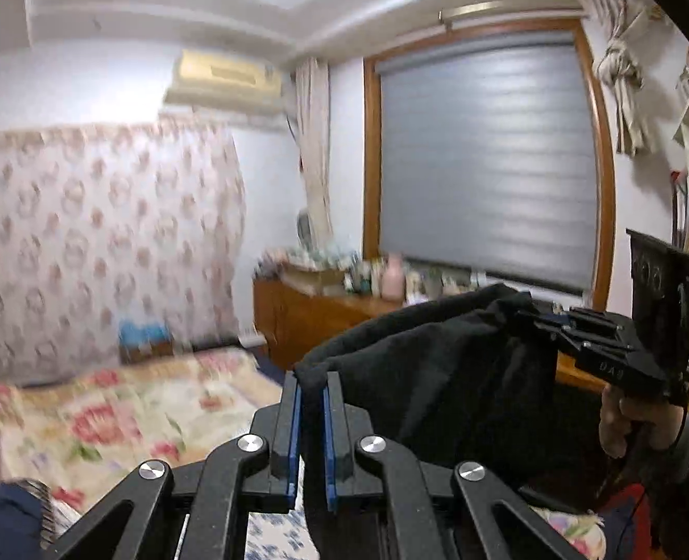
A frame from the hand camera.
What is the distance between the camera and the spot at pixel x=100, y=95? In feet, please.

4.4

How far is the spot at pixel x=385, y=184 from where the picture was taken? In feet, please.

6.5

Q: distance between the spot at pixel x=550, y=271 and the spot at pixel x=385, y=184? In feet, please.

3.7

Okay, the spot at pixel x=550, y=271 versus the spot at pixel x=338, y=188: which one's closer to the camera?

spot at pixel x=550, y=271

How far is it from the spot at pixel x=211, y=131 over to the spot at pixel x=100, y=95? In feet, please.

2.8

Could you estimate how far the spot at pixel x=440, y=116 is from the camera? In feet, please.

5.3

